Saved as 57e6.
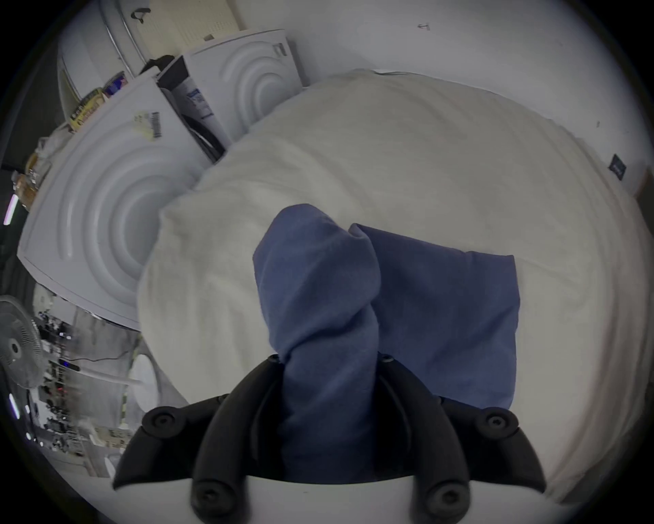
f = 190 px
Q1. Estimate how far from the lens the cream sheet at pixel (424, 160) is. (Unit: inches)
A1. I'd estimate 8.8 in.

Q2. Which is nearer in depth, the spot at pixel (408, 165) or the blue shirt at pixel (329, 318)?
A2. The blue shirt at pixel (329, 318) is closer.

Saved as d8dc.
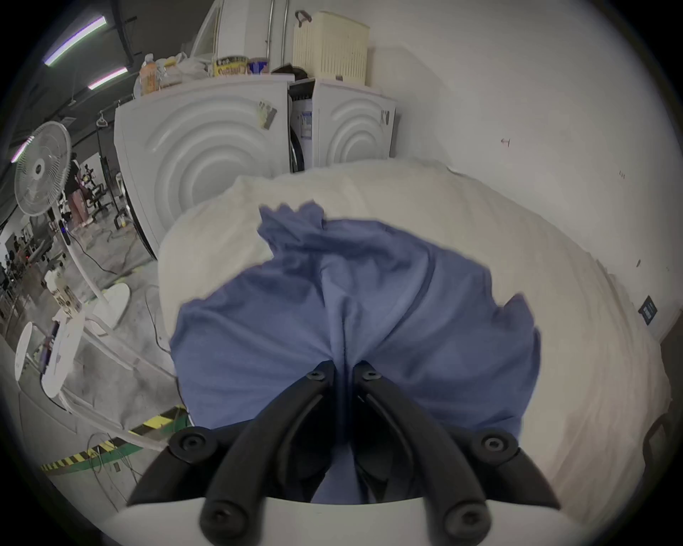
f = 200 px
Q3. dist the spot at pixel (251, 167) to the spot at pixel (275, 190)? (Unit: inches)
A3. They're about 9.9 in apart.

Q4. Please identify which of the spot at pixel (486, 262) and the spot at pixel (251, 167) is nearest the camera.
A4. the spot at pixel (486, 262)

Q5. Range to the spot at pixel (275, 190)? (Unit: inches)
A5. Depth: 16.9 in.

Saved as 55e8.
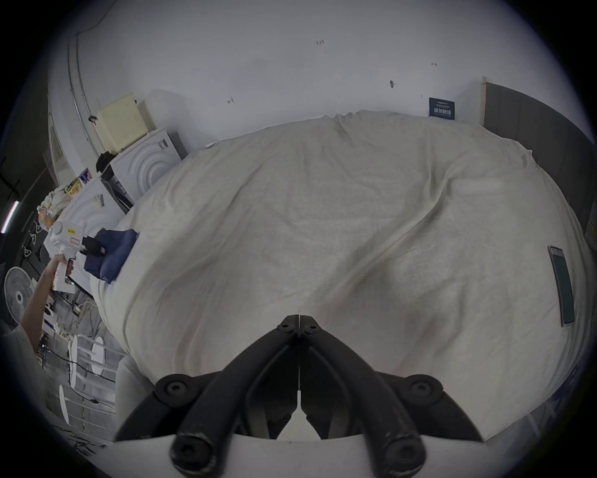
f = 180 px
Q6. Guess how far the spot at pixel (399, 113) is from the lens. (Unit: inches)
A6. Looks like 25.5 in.

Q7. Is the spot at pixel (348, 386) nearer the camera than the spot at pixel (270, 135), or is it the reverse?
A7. the spot at pixel (348, 386)

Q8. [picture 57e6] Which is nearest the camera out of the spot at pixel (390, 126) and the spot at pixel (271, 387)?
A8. The spot at pixel (271, 387).

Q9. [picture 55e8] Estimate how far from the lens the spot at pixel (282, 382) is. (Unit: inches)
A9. 2.5 in or so.

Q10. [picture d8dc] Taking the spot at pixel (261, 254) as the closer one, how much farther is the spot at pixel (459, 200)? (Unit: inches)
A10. The spot at pixel (459, 200) is farther by 8.3 in.

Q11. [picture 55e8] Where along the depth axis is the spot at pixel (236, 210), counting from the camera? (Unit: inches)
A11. Looks like 13.4 in.

